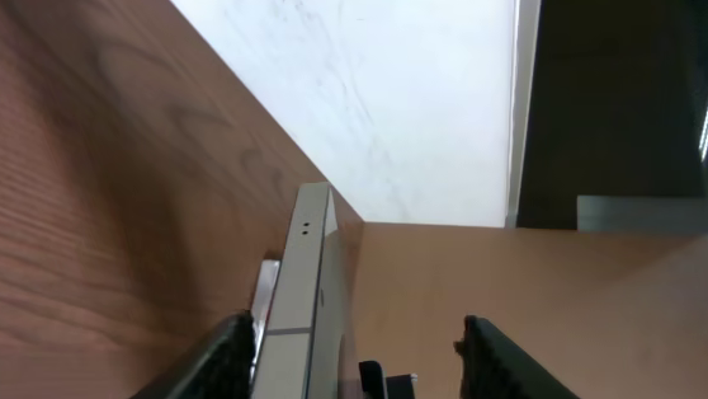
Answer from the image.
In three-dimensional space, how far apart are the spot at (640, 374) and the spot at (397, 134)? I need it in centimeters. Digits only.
66.3
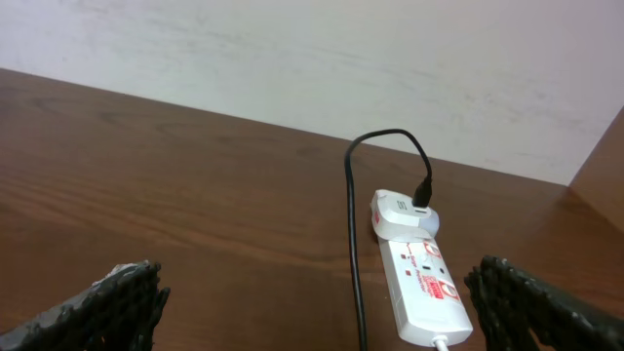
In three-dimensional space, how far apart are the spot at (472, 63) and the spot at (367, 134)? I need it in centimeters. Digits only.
21.7
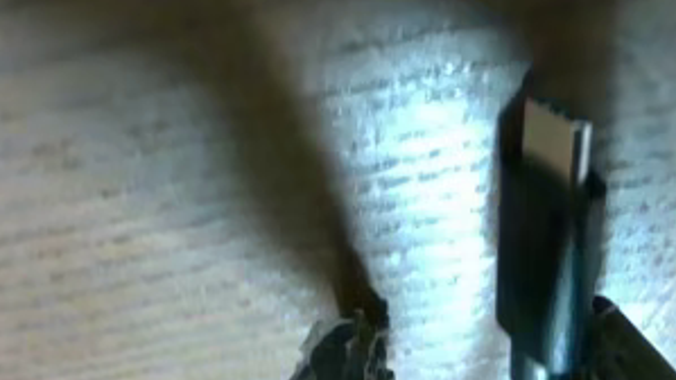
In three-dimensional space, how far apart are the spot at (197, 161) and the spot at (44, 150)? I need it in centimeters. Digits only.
1.5
